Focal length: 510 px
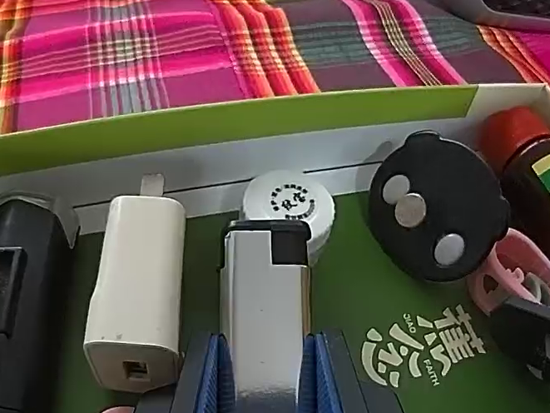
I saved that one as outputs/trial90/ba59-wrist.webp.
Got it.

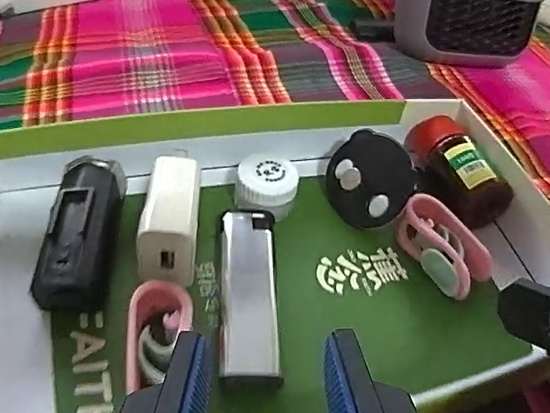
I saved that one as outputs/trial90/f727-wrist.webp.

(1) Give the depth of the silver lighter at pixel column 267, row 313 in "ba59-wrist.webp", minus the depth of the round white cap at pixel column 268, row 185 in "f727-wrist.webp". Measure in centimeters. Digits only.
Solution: -9.4
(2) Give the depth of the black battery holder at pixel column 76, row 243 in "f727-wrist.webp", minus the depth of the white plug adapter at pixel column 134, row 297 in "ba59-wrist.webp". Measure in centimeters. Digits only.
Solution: 7.2
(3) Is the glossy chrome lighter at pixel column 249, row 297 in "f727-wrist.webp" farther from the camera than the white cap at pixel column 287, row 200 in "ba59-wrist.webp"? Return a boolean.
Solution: true
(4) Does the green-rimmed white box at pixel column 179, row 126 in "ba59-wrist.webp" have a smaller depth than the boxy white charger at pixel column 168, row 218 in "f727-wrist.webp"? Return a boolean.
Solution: true
